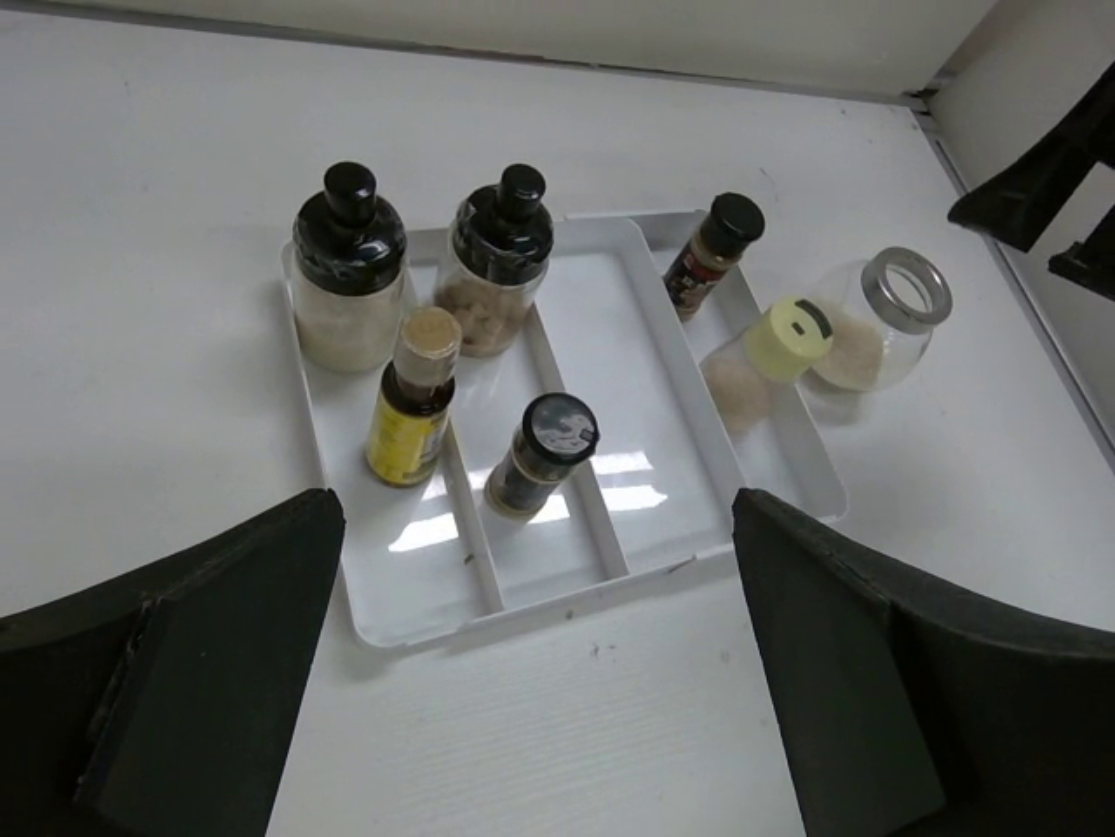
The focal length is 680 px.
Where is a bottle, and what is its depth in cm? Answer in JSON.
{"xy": [415, 387], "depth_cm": 31.7}
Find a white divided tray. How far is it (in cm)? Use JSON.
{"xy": [436, 565], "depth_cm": 40.7}
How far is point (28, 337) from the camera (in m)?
0.394
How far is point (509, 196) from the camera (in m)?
0.363
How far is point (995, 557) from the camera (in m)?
0.546
